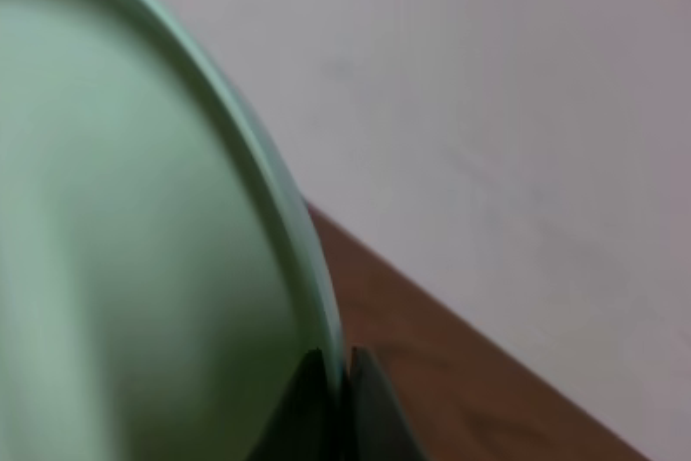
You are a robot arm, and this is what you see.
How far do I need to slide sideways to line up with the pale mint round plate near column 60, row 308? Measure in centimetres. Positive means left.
+6.7
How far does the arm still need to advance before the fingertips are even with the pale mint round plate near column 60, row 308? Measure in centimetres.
4.2
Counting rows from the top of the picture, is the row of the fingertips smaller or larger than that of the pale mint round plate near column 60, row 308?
larger
